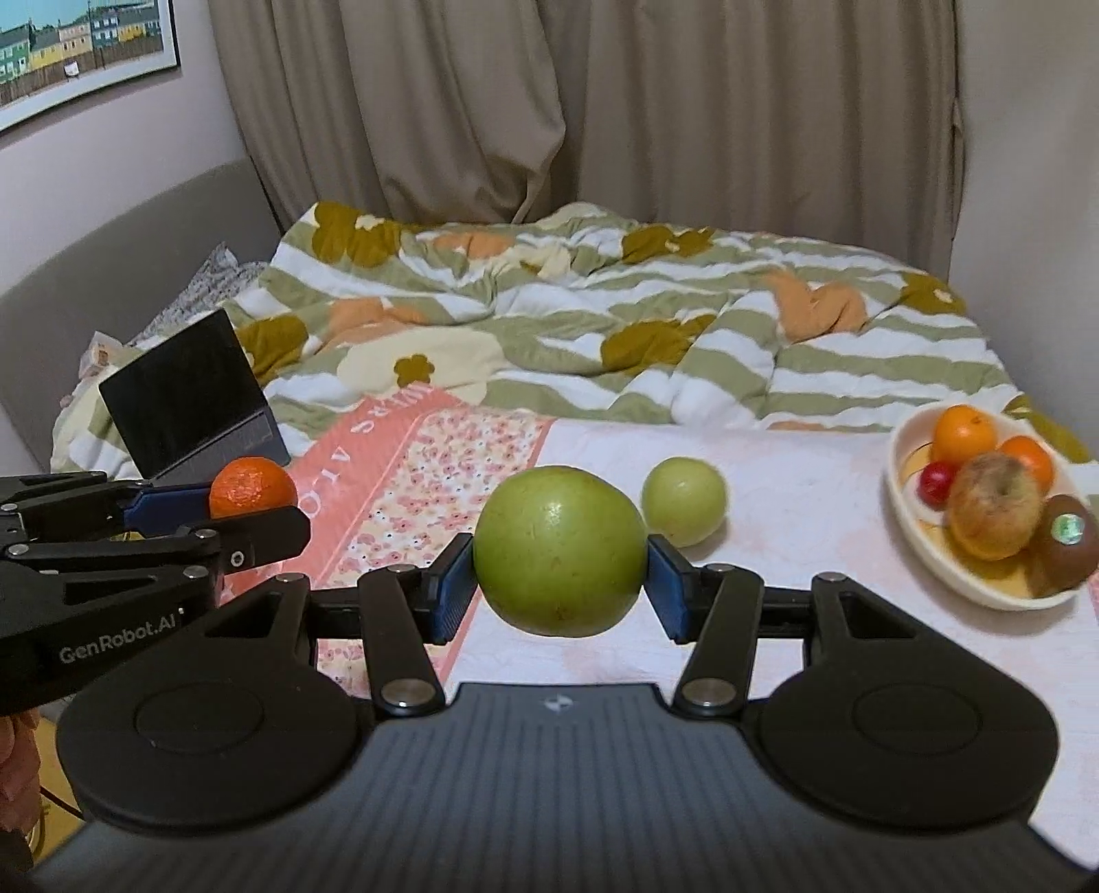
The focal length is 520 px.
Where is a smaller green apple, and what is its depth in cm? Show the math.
Position in the image: (685, 501)
Edge pixels: (684, 457), (684, 548)
Size in the image = 548 - 457 = 91 px
Physical size ~ 5.5 cm
Distance from the camera = focal length * physical size / size in the image = 520 * 5.5 / 91 = 31.4 cm
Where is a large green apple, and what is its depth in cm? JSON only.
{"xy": [560, 550], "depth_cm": 11.3}
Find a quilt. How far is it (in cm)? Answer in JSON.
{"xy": [619, 308], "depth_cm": 94.5}
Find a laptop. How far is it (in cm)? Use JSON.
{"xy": [196, 404], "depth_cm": 75.8}
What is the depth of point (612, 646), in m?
0.27
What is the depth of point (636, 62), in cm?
109.1
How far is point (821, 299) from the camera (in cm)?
85.6
